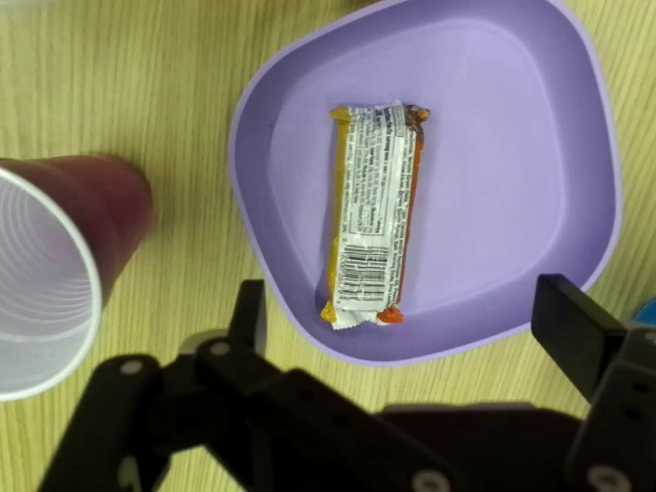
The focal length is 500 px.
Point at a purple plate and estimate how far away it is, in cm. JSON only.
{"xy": [486, 157], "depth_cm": 27.3}
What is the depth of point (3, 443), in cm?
34.2
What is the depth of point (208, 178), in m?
0.280
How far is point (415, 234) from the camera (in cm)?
28.7
